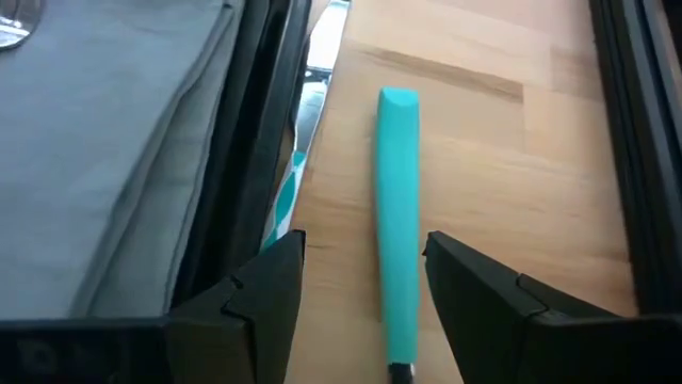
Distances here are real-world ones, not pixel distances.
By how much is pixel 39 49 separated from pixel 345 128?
0.139 metres

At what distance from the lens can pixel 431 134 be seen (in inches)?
6.48

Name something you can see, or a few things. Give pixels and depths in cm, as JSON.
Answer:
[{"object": "shiny metal strip", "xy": [320, 53], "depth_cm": 17.1}, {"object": "teal utensil handle", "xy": [395, 213], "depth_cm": 13.7}]

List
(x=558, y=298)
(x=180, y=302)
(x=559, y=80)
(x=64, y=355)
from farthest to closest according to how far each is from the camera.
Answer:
(x=559, y=80) → (x=180, y=302) → (x=558, y=298) → (x=64, y=355)

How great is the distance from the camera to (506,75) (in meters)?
0.185

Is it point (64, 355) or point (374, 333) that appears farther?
point (374, 333)

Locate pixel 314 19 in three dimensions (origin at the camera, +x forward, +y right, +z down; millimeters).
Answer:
(179, -12, -89)

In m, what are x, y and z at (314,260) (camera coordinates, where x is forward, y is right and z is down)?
(0.136, -0.009, 0.027)

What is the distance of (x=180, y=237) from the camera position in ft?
0.407

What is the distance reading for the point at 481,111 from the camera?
0.570 feet

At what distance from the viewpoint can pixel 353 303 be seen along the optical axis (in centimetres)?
13.2

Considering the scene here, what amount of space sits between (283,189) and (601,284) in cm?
14.3

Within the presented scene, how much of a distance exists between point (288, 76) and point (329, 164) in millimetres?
44

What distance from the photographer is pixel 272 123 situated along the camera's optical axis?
145 millimetres

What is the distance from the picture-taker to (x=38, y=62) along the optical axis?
0.487 feet

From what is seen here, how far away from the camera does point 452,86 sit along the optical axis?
0.580 feet

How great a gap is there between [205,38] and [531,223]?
16.9 centimetres

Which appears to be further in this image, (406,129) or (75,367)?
(406,129)
